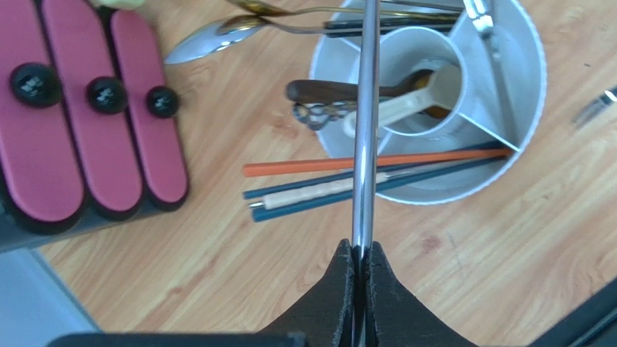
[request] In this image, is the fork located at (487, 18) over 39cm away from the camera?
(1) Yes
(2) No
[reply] 2
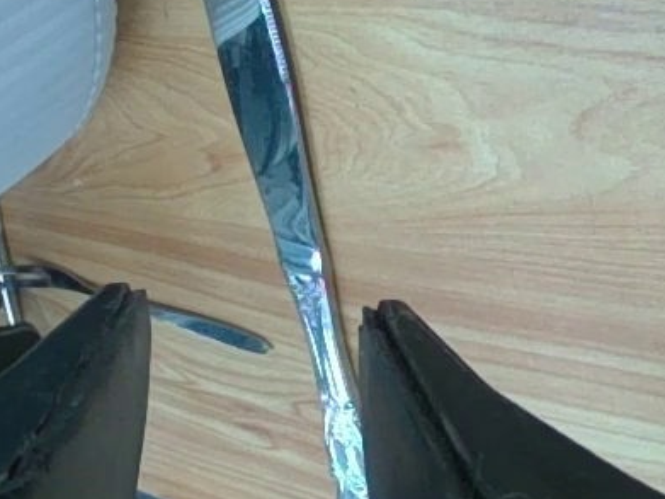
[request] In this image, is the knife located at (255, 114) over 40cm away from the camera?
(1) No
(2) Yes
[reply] 1
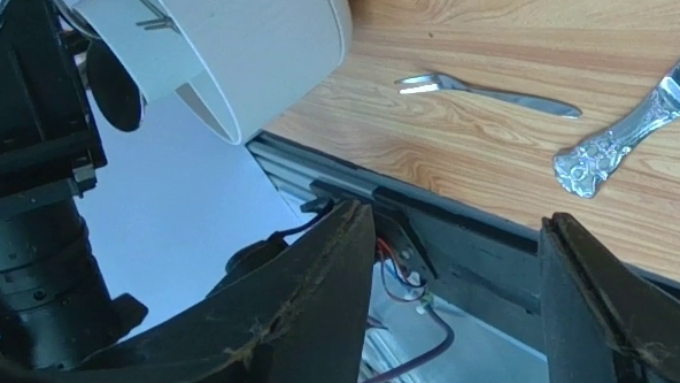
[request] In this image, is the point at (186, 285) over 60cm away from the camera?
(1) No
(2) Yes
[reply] 2
